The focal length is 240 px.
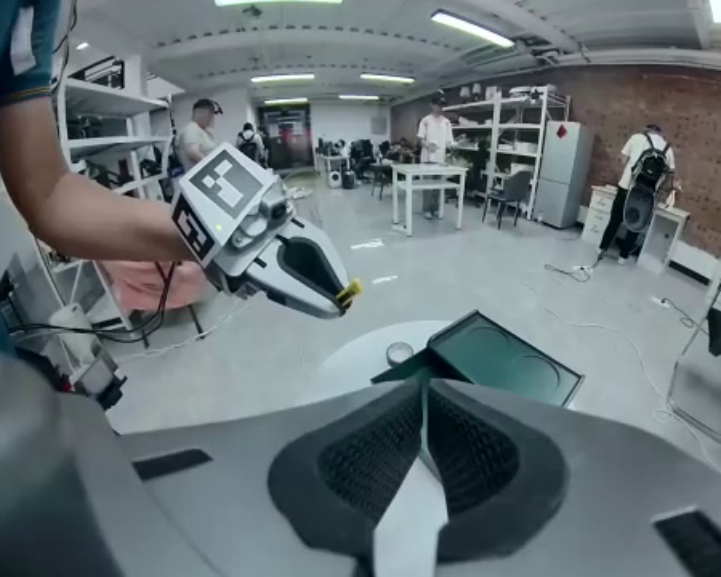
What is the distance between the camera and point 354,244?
303.8cm

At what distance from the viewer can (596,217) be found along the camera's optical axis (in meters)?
2.222

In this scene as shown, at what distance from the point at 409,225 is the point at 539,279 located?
173.4 centimetres

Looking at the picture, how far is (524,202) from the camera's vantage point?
3362 millimetres

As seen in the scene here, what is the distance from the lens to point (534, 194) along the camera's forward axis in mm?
3128

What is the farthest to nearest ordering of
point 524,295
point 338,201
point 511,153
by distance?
point 338,201
point 511,153
point 524,295

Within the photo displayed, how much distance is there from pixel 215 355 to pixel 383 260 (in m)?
1.754

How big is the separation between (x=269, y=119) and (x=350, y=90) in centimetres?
241.5

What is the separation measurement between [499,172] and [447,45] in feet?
9.004

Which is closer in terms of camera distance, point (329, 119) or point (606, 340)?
point (606, 340)

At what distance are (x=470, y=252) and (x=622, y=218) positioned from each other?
6.764ft

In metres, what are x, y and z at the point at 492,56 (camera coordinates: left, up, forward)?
(-2.188, 4.274, 2.845)

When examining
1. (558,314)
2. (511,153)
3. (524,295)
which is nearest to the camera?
(558,314)

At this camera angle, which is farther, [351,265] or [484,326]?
[351,265]

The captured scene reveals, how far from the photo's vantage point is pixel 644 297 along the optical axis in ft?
4.404

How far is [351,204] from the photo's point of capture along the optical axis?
15.579 feet

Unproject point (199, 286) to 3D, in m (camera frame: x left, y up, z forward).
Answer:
(1.382, -0.002, 1.999)

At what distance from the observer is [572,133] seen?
2.156 meters

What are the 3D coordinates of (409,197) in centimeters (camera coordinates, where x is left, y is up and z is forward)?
(-57.9, 112.3, 283.4)

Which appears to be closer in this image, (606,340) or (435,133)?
(606,340)

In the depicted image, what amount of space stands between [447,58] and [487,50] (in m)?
0.994

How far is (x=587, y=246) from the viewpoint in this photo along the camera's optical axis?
2.338 metres

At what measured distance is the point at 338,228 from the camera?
3.593m
